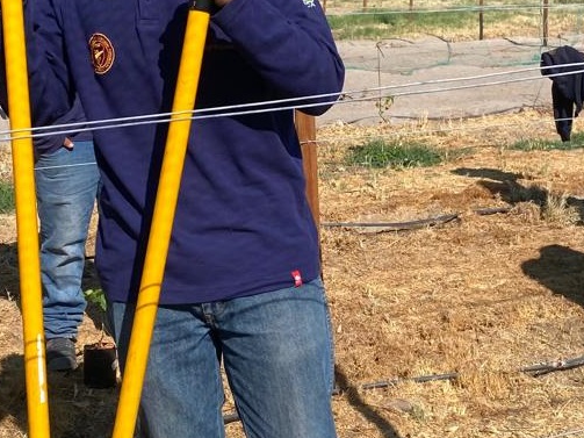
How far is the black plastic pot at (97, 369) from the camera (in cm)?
417.6
